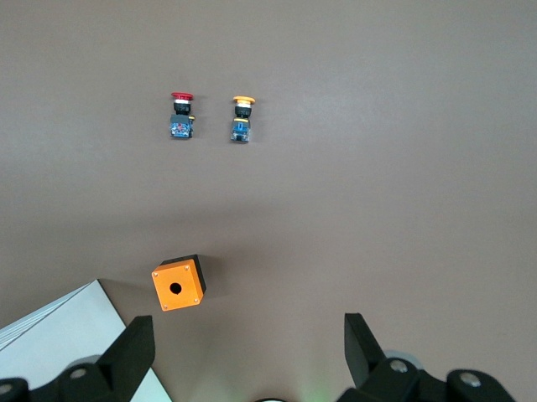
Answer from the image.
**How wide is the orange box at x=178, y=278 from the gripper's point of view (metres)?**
That'd be about 0.087m.

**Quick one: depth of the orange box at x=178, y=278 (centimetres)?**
Approximately 58.8cm.

